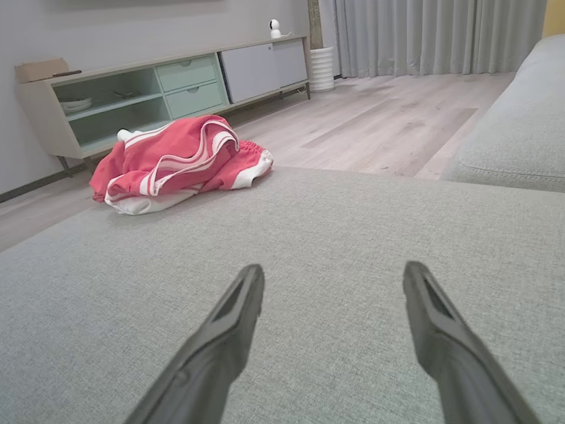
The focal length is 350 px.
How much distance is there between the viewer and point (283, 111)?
111.71 inches

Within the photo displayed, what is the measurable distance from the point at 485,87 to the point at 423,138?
1.293 meters

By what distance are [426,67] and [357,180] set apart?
362.9 cm

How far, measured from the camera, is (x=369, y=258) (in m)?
0.263

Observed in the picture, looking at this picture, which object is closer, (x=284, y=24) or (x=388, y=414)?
(x=388, y=414)

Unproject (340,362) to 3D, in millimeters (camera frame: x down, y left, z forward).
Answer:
(86, -33, 188)

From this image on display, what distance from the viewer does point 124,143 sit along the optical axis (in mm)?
515

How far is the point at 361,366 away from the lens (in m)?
0.182

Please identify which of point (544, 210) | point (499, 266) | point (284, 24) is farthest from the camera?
point (284, 24)

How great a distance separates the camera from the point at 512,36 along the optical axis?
2.901 metres

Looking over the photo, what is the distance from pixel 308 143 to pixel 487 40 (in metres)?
2.325

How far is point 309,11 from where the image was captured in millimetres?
3283

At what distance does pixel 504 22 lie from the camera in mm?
2900

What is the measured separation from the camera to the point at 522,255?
0.228 meters

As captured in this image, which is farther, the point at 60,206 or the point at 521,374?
the point at 60,206

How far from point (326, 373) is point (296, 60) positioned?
306.8cm

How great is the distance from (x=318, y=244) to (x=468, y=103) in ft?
7.784

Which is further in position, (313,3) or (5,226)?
(313,3)

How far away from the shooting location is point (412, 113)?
86.60 inches

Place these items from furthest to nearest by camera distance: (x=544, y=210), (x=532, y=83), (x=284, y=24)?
(x=284, y=24), (x=532, y=83), (x=544, y=210)

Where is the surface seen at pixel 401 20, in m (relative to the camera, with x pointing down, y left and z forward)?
(-1.886, -1.176, 3.453)

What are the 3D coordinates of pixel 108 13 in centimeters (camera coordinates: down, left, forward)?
(-112.2, 98.4, 218.6)

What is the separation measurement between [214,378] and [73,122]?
2229 mm
